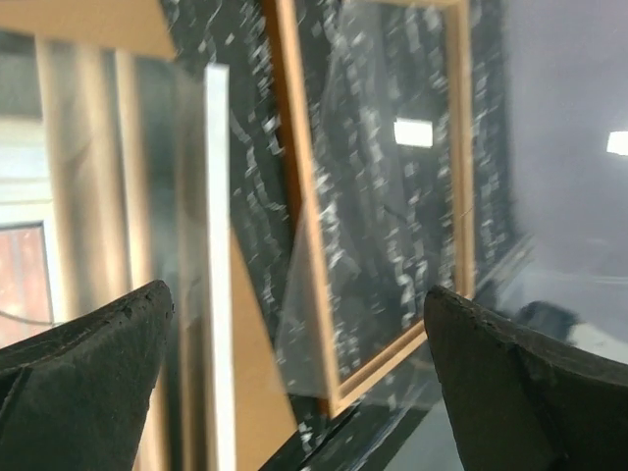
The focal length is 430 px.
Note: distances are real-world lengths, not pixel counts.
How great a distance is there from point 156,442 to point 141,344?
0.240 m

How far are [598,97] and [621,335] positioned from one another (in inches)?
18.32

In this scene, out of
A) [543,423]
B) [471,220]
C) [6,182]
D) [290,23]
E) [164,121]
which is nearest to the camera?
[543,423]

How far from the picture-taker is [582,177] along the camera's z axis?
776mm

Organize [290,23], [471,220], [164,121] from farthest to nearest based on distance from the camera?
[471,220]
[290,23]
[164,121]

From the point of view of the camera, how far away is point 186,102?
30.3 centimetres

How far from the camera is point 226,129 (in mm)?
330

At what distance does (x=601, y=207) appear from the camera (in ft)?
2.543

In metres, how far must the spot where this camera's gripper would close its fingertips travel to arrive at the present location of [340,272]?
0.310

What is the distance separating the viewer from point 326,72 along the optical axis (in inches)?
16.16

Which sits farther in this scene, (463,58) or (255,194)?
(463,58)

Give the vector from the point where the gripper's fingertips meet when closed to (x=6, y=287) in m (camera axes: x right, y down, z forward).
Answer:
(-0.170, 0.010, 0.086)

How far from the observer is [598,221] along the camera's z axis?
0.789m

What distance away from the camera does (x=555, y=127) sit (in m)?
0.773

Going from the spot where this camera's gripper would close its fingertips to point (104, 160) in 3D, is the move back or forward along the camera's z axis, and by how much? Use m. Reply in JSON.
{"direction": "forward", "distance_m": 0.118}

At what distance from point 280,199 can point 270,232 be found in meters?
0.031

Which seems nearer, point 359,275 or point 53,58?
point 53,58

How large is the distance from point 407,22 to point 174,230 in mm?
377

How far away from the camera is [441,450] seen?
69.2 centimetres

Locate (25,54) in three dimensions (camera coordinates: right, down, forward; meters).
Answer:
(-0.161, -0.101, 0.230)

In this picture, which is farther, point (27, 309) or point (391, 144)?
point (391, 144)

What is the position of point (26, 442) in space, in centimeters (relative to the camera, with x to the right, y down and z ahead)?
(-4.9, 3.5, 7.0)

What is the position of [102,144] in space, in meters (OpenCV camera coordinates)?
(-0.135, -0.058, 0.266)

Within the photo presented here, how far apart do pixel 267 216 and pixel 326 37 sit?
183 mm

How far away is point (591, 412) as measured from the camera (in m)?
0.064

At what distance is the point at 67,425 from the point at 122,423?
2.7 centimetres

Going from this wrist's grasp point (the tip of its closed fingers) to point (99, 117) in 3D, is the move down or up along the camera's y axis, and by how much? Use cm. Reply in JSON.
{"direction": "up", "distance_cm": 9.4}
